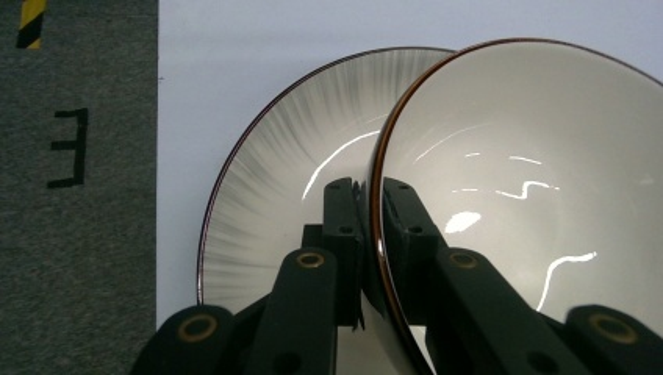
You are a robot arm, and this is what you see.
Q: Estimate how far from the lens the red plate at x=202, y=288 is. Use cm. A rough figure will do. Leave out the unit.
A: Not in the image
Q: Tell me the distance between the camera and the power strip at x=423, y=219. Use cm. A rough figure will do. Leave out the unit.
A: Power strip not found
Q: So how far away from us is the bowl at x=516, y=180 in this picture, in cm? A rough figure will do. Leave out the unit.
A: 13
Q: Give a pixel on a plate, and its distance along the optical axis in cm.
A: x=266, y=203, 13 cm
